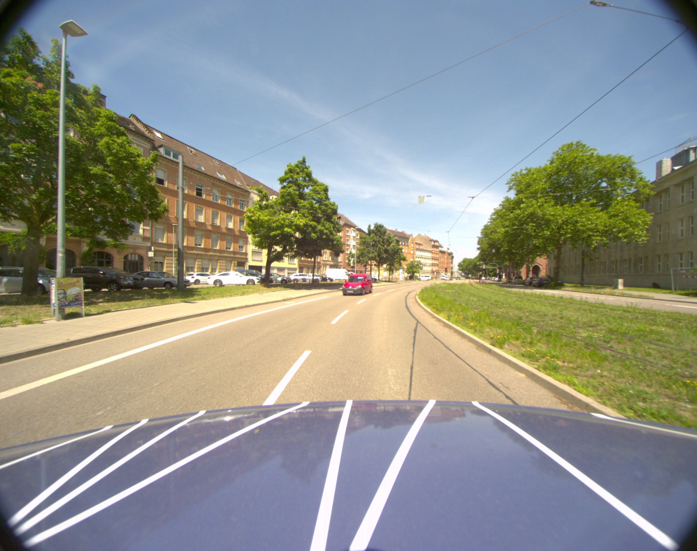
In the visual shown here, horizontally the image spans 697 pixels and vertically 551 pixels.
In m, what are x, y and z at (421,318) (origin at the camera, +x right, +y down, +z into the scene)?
(2.71, 1.52, 9.28)

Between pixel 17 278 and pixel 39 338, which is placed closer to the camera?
pixel 39 338

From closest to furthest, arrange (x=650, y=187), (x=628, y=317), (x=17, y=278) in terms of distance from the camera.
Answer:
1. (x=628, y=317)
2. (x=17, y=278)
3. (x=650, y=187)

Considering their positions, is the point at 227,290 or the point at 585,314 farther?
the point at 227,290

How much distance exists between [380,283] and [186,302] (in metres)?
31.9

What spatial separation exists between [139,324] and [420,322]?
9.03m

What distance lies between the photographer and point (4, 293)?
477 inches

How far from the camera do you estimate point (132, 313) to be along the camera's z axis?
365 inches

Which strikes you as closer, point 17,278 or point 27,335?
point 27,335

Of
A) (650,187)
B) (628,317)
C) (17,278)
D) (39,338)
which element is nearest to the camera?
(39,338)

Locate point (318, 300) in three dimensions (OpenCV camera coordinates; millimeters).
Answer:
(-2191, 1542, 17100)

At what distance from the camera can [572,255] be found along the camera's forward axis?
2067 inches

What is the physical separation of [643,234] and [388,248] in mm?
31213

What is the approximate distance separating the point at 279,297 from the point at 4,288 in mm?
13215

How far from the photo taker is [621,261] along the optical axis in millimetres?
35003

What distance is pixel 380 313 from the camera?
10.5m

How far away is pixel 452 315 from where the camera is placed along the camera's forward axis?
919 cm

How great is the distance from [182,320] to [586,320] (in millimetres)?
13858

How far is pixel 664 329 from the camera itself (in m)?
6.86

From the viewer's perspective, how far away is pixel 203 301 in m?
13.3

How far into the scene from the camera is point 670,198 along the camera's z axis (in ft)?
86.0

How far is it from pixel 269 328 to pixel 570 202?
35.4 m

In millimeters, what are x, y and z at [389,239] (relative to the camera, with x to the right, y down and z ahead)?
(7473, -7269, 46190)
